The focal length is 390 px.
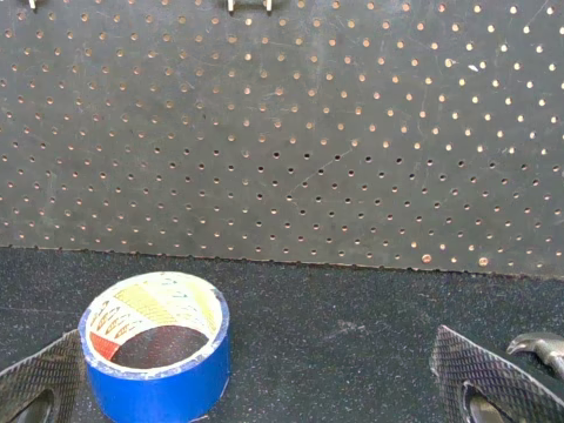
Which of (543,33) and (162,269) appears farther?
(162,269)

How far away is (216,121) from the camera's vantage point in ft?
1.031

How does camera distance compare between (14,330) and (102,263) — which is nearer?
(14,330)

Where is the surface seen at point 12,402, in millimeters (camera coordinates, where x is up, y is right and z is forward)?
(-36, -51, 69)

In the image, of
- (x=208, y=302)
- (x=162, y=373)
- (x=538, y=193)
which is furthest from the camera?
(x=538, y=193)

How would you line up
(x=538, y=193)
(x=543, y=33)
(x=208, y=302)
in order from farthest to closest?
(x=538, y=193)
(x=543, y=33)
(x=208, y=302)

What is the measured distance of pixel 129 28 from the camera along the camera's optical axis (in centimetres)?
28.9

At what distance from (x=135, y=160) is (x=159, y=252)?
0.297ft

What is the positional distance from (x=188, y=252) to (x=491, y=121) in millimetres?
280

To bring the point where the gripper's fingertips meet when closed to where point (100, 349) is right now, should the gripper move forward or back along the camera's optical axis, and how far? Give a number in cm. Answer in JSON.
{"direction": "forward", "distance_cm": 14.3}

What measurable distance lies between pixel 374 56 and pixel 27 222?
34.3cm

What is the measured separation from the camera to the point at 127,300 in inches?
10.21

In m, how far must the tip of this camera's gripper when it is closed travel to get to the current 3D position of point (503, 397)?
0.054

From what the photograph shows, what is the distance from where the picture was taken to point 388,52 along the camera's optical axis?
29.4cm

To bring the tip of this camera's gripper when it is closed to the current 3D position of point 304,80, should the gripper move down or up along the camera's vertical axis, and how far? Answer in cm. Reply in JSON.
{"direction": "up", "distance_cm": 13.3}

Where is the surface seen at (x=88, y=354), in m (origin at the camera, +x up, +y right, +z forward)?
(-0.080, -0.108, 0.207)

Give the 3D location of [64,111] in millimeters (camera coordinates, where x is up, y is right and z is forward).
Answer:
(85, -184, 313)

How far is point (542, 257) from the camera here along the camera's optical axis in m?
0.356

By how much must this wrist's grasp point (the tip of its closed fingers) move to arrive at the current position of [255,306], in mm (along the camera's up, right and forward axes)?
(-46, -16, 217)

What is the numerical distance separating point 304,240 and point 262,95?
0.435ft

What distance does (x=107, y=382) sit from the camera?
0.203 m

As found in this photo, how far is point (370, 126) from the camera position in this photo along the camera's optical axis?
314 mm

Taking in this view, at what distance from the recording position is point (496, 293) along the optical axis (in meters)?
0.344

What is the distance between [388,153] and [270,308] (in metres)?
0.160

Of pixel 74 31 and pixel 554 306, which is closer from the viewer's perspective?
pixel 74 31

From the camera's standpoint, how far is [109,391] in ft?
0.677

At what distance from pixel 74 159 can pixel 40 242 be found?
9.8 centimetres
